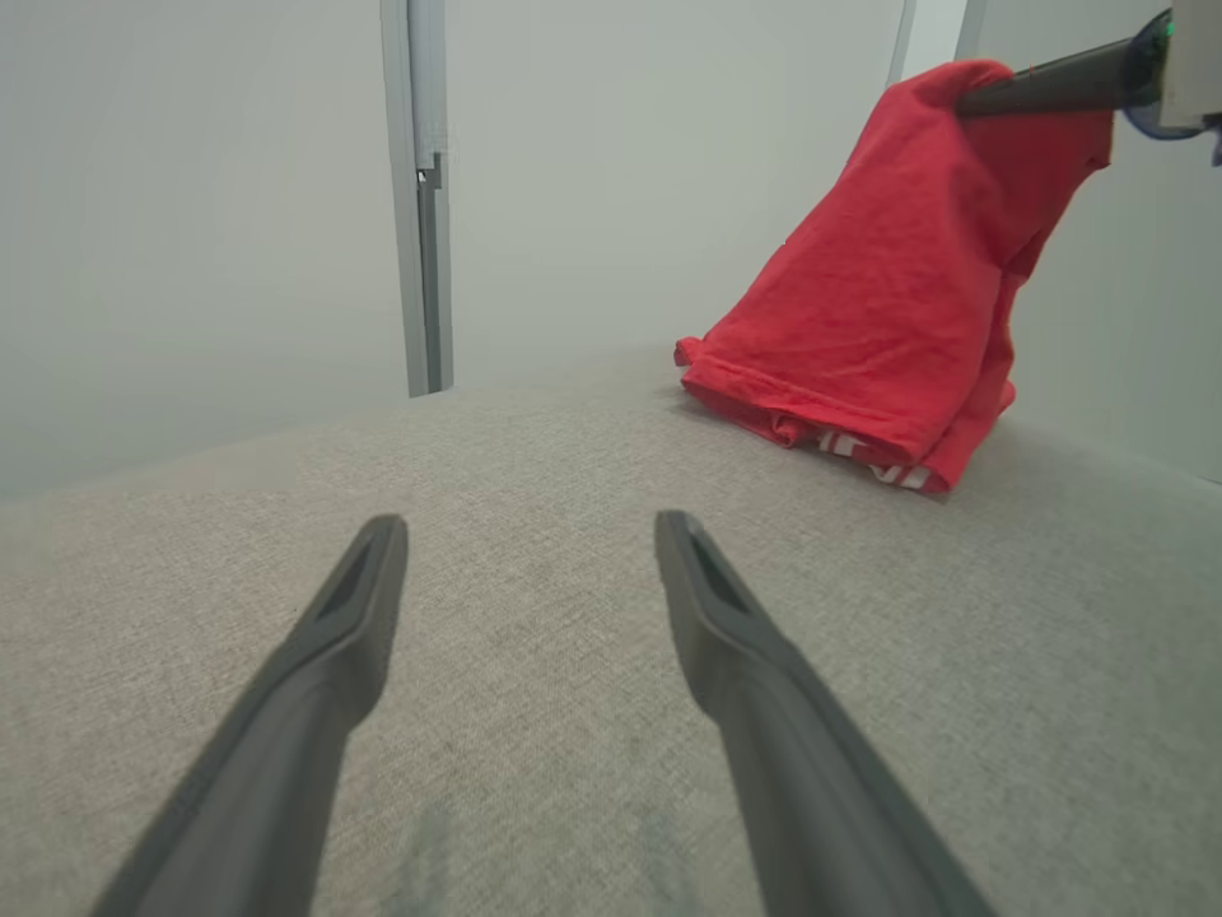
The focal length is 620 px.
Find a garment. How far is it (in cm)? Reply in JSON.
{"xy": [899, 306], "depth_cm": 29.5}
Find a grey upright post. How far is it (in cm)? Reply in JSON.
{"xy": [419, 190], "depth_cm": 65.6}
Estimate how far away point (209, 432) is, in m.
0.585
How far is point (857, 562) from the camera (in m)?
0.230
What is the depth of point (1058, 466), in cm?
34.0
